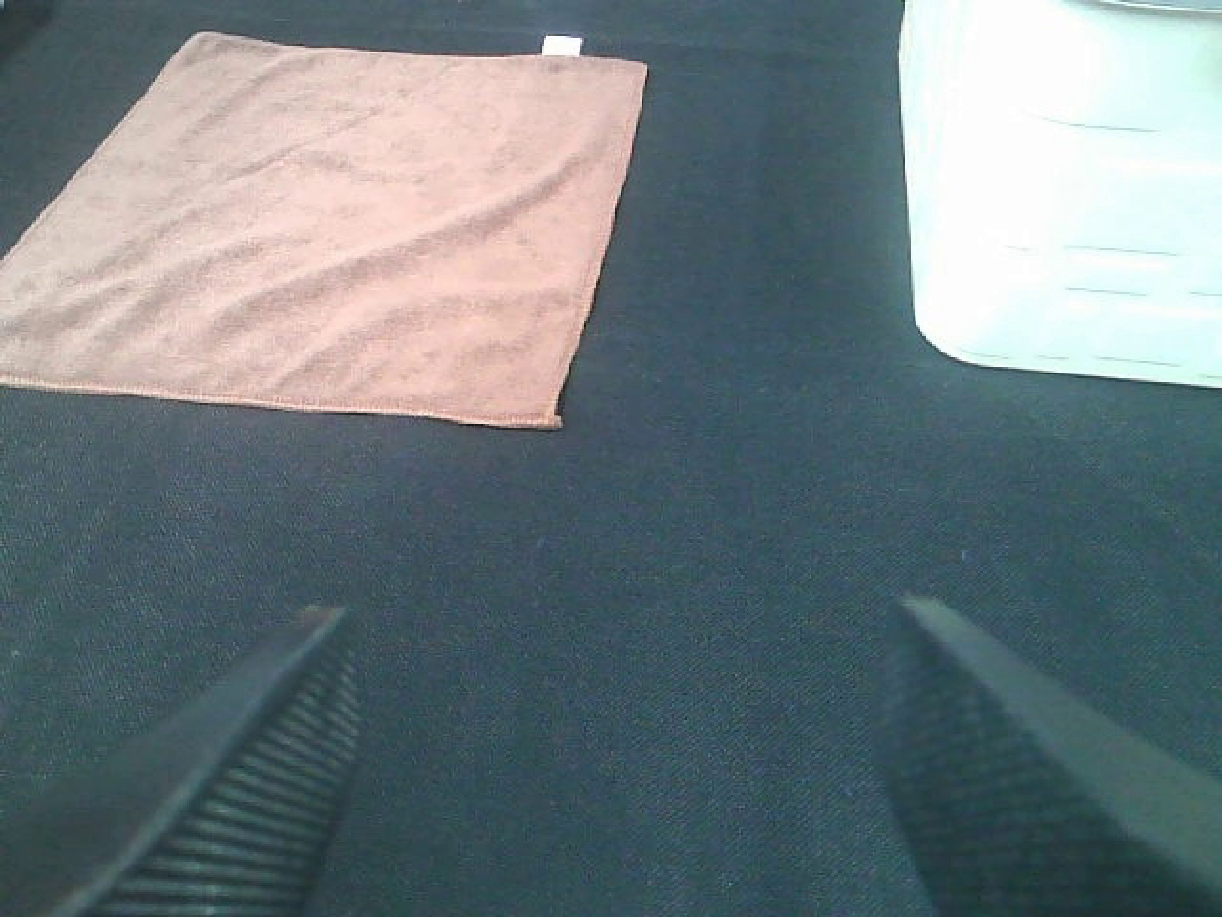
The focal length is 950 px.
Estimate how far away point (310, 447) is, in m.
0.45
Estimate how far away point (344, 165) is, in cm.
58.6
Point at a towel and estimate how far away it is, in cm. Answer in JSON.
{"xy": [325, 220], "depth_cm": 55.3}
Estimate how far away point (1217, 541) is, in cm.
40.8
